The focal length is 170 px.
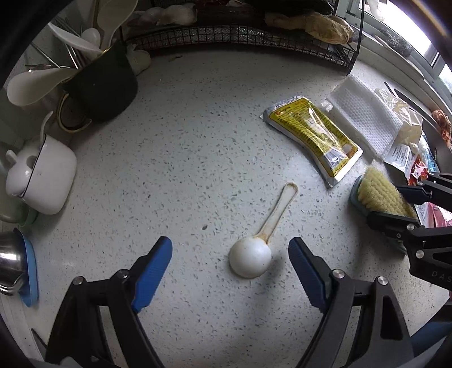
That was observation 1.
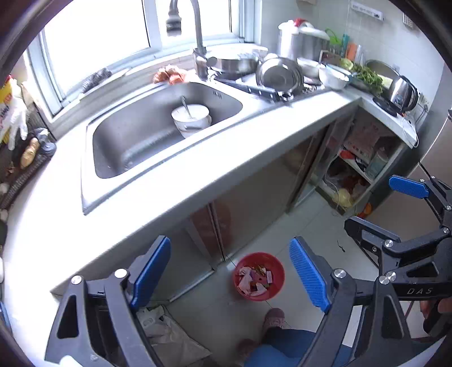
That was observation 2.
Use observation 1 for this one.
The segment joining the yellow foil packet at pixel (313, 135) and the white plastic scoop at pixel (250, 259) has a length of 124 millimeters.
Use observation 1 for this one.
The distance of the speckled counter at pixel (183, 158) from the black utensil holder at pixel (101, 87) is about 137 millimeters.
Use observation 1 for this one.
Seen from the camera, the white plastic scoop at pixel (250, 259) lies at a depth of 113 millimeters.
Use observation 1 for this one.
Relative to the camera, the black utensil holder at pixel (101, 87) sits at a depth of 128 millimeters.
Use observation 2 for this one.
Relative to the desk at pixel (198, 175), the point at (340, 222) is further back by 713 millimeters.
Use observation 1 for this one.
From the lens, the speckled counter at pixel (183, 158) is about 149 millimeters away.
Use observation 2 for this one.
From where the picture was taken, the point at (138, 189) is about 234 millimeters away.
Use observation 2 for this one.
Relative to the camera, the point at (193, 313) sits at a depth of 703 millimeters.
